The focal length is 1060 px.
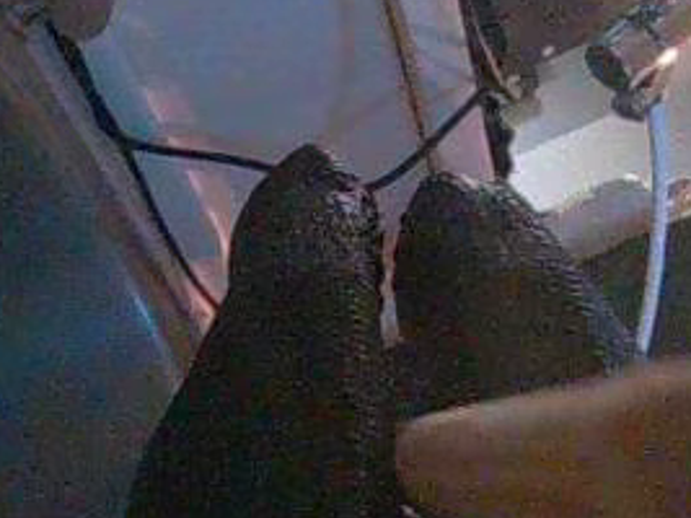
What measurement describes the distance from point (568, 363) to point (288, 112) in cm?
59.0

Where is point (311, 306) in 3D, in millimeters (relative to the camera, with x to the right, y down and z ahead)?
(-3, 3, 76)

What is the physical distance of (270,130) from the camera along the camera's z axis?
660mm

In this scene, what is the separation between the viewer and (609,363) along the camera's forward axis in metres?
0.074

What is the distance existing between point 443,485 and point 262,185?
35 mm

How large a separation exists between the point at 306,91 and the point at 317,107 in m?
0.016

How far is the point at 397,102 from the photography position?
668 millimetres

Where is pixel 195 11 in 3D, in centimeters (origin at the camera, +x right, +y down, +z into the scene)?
(-8.5, -13.9, 57.3)

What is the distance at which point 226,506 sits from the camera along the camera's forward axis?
0.064 meters

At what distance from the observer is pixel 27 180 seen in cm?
50.3

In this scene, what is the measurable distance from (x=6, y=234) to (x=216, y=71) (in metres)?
0.165

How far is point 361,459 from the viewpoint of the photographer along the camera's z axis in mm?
65

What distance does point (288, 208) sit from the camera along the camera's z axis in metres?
0.087

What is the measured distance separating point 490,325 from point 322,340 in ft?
0.039

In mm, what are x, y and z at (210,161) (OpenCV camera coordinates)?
(-88, -62, 666)

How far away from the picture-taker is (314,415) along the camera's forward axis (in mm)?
67

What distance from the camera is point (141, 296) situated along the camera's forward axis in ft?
1.871
